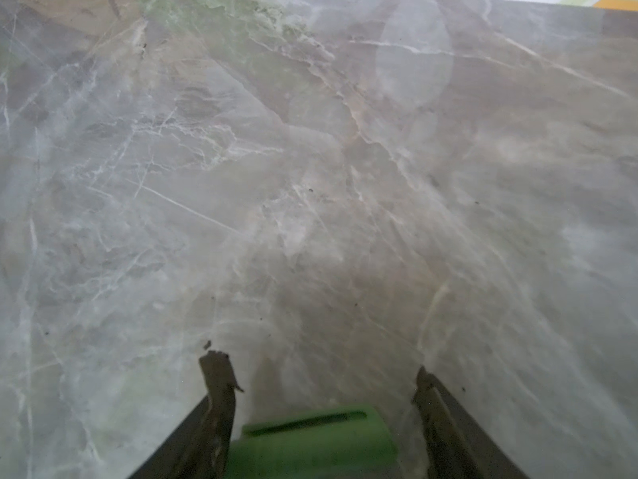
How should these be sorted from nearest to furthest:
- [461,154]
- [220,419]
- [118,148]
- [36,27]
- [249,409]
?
1. [220,419]
2. [249,409]
3. [461,154]
4. [118,148]
5. [36,27]

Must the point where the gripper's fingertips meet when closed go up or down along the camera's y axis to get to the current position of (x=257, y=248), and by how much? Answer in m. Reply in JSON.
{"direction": "up", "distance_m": 0.046}

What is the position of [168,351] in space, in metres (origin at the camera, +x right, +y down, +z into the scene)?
(-0.065, 0.045, 0.118)

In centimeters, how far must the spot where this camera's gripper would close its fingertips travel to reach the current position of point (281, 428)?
2.0

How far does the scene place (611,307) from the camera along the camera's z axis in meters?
0.099

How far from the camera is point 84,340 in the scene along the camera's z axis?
125 mm

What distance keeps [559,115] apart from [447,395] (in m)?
0.137

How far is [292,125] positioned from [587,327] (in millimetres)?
154

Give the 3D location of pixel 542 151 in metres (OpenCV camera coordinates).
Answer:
(0.105, -0.039, 0.124)

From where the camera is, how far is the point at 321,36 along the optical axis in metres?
0.171

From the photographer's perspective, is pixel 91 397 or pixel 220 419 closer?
pixel 220 419

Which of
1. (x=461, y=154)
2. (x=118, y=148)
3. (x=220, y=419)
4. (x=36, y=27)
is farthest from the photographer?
(x=36, y=27)

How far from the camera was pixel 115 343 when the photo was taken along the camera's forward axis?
4.81 inches

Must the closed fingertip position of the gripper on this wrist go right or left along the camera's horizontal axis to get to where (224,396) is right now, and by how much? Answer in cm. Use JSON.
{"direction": "left", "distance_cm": 3.0}

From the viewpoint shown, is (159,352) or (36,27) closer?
(159,352)

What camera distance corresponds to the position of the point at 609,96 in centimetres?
12.9

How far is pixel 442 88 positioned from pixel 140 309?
0.184m

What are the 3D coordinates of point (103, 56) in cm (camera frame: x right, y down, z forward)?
(-15.4, -12.3, 19.5)

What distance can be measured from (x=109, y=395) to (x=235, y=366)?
5.5 centimetres

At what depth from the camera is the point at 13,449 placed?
113mm

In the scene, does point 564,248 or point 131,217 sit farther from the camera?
point 131,217

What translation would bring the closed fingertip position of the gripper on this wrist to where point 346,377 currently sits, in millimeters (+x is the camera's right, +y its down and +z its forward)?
(10, 0, 10)

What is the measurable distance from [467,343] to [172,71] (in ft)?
0.731

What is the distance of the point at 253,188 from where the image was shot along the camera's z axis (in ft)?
0.457

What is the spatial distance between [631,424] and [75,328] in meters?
0.221

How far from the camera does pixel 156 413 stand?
0.360 feet

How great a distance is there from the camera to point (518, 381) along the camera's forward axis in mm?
96
